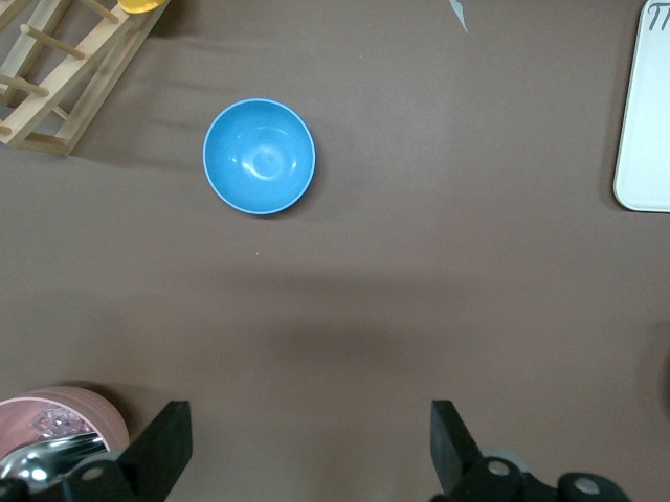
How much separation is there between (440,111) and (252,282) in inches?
13.17

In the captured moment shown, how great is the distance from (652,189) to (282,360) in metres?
0.54

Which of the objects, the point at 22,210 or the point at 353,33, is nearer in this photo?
the point at 353,33

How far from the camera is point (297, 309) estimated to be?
1.843 feet

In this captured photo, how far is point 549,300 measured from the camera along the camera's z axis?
546 mm

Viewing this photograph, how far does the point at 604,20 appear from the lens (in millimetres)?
489

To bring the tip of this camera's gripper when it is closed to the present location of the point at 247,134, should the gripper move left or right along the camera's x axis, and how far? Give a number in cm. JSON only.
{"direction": "left", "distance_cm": 10.4}

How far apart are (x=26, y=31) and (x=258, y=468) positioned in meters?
0.61

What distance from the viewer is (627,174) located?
20.21 inches

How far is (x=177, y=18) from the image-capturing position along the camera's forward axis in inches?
20.02

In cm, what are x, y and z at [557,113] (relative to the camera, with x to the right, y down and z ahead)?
(27.7, -18.0, 50.8)

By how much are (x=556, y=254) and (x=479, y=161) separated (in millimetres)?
162

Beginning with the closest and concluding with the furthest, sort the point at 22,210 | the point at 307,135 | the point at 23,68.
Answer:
1. the point at 307,135
2. the point at 23,68
3. the point at 22,210

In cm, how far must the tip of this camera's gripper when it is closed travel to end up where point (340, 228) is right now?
39.0

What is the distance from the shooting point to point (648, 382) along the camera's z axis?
1.831 ft

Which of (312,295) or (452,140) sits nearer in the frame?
(452,140)

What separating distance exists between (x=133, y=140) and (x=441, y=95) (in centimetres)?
40.6

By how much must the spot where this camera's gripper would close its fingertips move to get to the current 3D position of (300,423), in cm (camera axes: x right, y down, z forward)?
(-4.4, 18.2, 42.5)

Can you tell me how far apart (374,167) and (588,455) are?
0.51m

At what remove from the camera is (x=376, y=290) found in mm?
553

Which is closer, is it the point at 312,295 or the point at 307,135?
the point at 307,135

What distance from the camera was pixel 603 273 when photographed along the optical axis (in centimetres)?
53.7

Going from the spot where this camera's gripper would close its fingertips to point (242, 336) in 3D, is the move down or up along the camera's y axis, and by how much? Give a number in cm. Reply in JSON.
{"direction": "down", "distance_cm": 5.2}

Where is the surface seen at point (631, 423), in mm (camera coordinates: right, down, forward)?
(415, 237, 568)

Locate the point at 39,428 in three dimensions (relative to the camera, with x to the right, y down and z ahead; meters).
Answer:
(-0.426, 0.246, 0.572)

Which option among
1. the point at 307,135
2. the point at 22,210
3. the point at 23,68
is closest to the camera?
the point at 307,135

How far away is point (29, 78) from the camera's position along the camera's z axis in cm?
52.7
